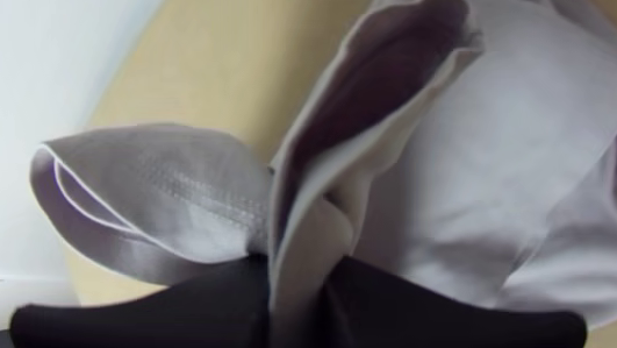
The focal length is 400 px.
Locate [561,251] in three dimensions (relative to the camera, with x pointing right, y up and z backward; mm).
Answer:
(121, -39, -162)

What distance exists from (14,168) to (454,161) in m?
0.536

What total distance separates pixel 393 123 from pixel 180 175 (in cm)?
5.4

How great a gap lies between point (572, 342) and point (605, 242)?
0.154 meters

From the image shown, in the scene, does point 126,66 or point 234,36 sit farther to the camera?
point 126,66

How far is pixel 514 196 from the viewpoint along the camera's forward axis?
0.173 metres

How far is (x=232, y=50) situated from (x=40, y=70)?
232mm

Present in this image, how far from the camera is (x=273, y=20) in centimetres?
26.8

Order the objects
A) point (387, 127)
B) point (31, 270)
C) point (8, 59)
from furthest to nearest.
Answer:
point (31, 270)
point (8, 59)
point (387, 127)

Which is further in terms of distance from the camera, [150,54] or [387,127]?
[150,54]

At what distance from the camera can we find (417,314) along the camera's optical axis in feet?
0.179

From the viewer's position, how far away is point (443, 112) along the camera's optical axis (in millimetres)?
174

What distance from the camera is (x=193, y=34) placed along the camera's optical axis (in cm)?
31.9

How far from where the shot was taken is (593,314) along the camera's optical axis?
155mm

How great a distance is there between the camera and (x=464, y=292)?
18.3 centimetres

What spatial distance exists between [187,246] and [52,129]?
1.446 feet

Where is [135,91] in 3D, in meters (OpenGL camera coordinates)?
(-0.175, 0.082, -0.375)

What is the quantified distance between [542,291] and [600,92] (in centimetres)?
9.9

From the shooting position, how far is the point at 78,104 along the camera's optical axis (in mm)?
420

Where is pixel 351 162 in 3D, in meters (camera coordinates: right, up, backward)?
(0.009, 0.003, -0.088)

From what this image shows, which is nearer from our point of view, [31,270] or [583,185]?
[583,185]

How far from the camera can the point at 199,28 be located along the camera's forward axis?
31.5 cm

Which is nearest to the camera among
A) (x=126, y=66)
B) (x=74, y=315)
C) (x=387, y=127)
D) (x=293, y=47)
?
(x=74, y=315)
